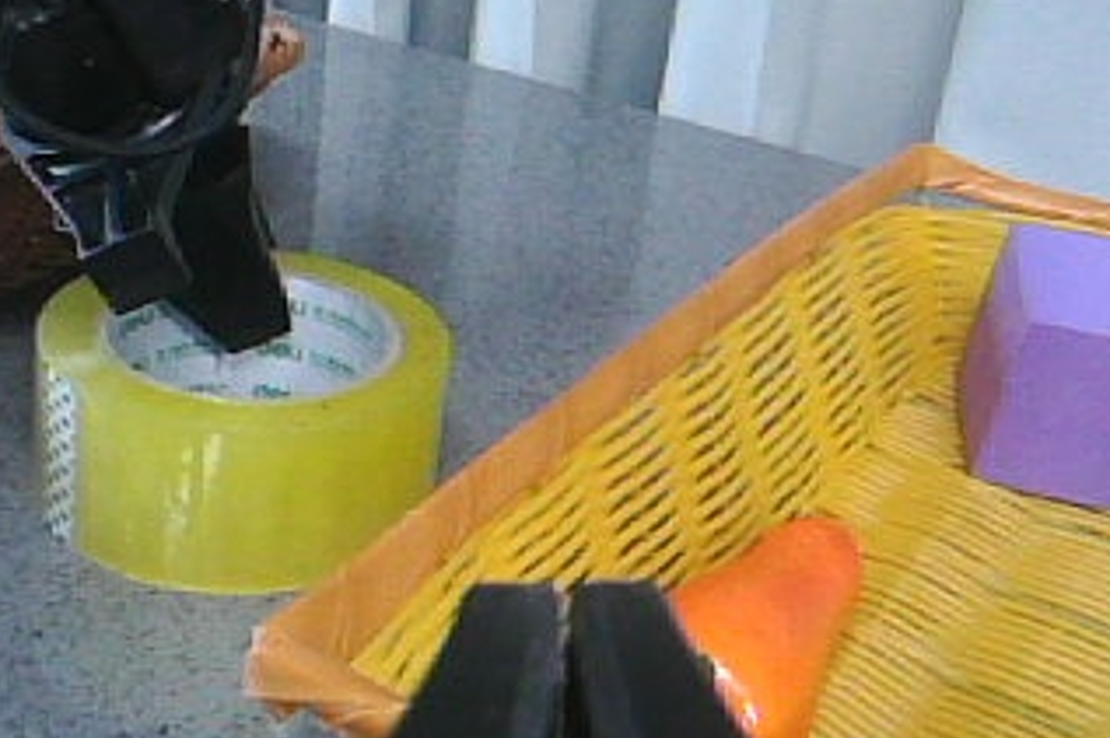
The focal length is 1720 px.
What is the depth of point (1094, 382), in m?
0.49
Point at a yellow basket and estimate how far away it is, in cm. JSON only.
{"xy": [505, 533], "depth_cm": 36.1}
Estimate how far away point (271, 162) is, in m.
0.70
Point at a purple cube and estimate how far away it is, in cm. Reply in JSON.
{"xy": [1087, 365], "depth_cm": 49.3}
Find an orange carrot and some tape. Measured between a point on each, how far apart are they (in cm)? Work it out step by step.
Orange carrot: at (758, 620), depth: about 38.0 cm
Tape: at (243, 424), depth: about 43.0 cm
Difference in the image plane: about 12.9 cm
Depth difference = 43.0 - 38.0 = 5.0 cm
Straight-line distance = sqrt(difference in the image plane^2 + depth difference^2) = sqrt(12.9^2 + 5.0^2) = 13.8 cm
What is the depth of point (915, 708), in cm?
42.2
